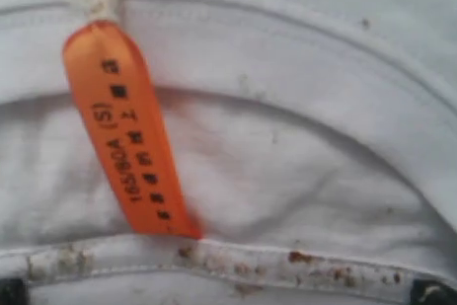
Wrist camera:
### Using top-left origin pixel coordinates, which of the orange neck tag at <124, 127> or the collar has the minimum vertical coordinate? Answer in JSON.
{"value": "the orange neck tag"}

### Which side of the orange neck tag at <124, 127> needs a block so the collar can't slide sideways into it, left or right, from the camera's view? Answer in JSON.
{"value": "right"}

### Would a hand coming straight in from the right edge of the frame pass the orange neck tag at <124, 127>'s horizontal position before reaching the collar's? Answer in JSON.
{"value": "no"}

